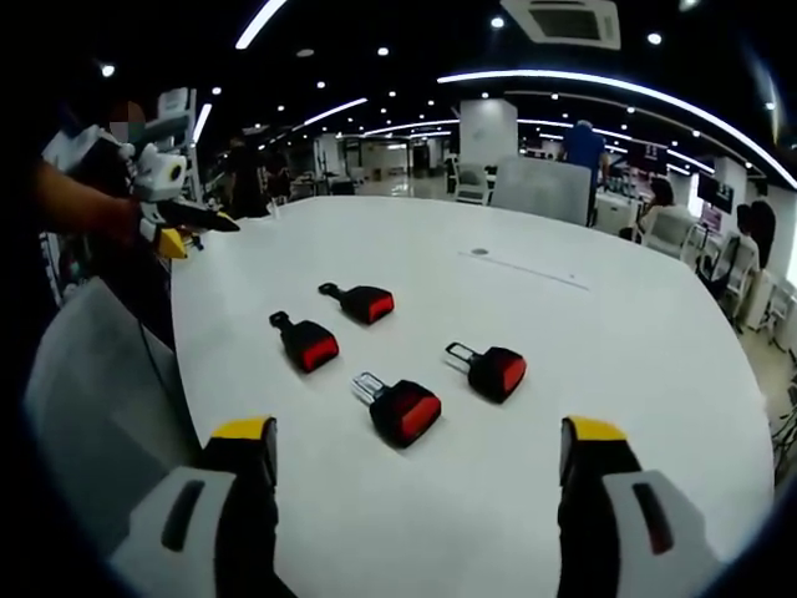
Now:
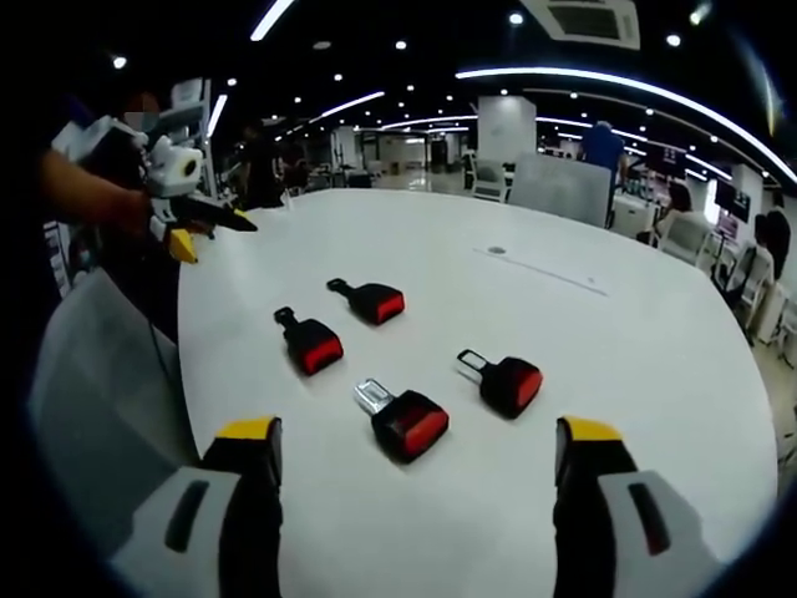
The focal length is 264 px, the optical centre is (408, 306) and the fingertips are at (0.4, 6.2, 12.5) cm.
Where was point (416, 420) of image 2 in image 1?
[411, 407]
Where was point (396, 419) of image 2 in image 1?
[392, 407]
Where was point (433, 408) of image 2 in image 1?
[427, 394]
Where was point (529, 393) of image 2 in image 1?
[515, 379]
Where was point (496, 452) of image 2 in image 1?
[486, 434]
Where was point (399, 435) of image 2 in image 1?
[396, 422]
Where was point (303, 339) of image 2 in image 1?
[299, 339]
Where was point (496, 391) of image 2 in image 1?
[483, 379]
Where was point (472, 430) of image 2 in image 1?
[463, 415]
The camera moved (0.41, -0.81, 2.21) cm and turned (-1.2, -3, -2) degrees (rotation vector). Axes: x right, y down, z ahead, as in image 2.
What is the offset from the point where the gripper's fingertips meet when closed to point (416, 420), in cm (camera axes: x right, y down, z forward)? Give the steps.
Match in image 1: (411, 407)
Lens distortion: too large to triangulate
Depth by eye ≈ 18.3 cm
Right of the camera ≈ 0.6 cm
Down from the camera ≈ 8.4 cm
From the fingertips = (right, down, depth) - fingertips = (0.6, 8.4, 18.3) - (0.4, 6.2, 12.5) = (0.2, 2.2, 5.8) cm
If I closed now, would that point be between the fingertips? no
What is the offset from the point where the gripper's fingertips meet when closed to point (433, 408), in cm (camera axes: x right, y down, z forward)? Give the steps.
Match in image 1: (427, 394)
Lens distortion: too large to triangulate
Depth by eye ≈ 19.3 cm
Right of the camera ≈ 2.0 cm
Down from the camera ≈ 7.8 cm
From the fingertips = (right, down, depth) - fingertips = (2.0, 7.8, 19.3) - (0.4, 6.2, 12.5) = (1.6, 1.6, 6.8) cm
If I closed now, would that point be between the fingertips? no
